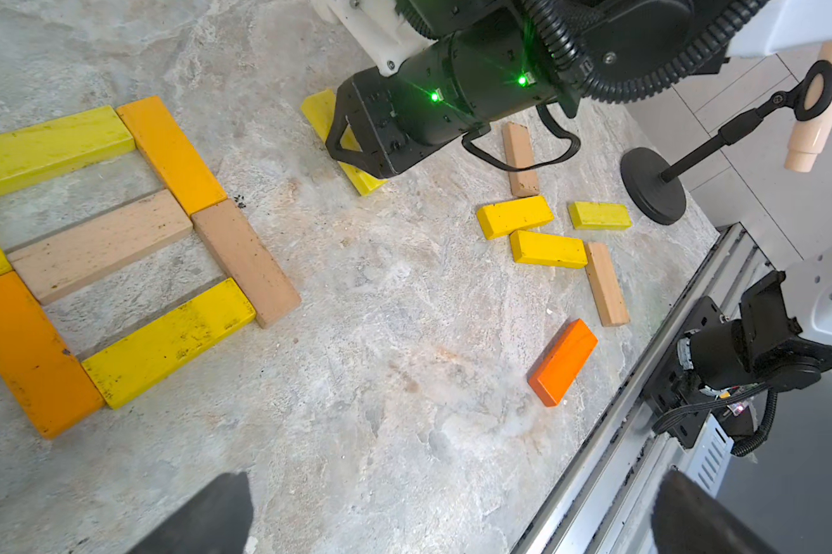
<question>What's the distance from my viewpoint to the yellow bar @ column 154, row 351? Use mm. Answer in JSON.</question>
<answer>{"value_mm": 250}</answer>
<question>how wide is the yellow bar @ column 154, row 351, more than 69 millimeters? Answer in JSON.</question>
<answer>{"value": false}</answer>
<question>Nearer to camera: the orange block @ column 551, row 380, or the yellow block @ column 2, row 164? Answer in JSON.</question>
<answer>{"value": "yellow block"}</answer>
